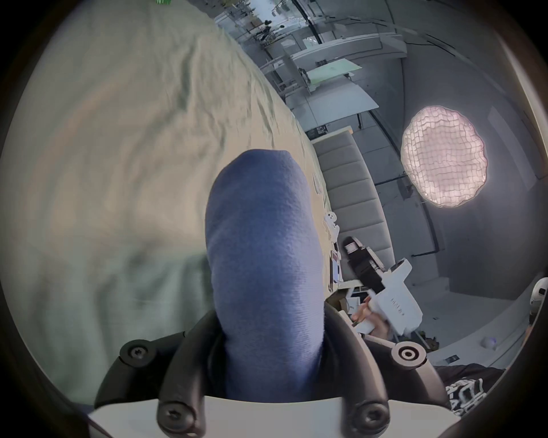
point (x=296, y=91) observed depth: 334.6 cm.
camera-to-point (x=232, y=125) distance: 28.6 cm.
lens-to-point (x=193, y=119) distance: 19.4 cm.
point (x=153, y=334) vs point (x=355, y=198) nearer: Point (x=153, y=334).
